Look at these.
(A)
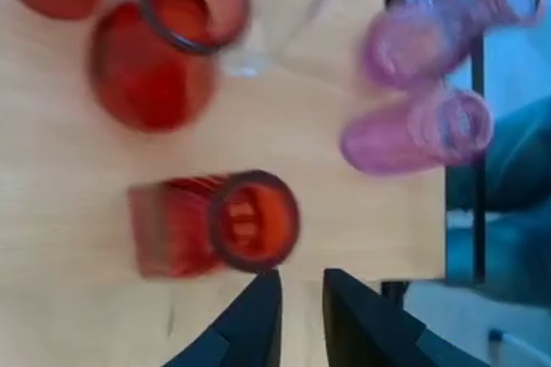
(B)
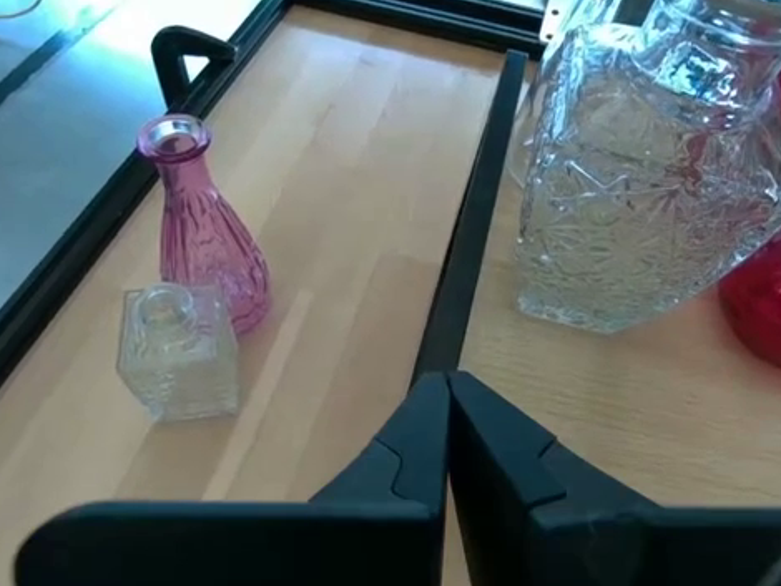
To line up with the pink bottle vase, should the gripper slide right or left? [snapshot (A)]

right

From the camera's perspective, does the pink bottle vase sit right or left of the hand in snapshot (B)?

left

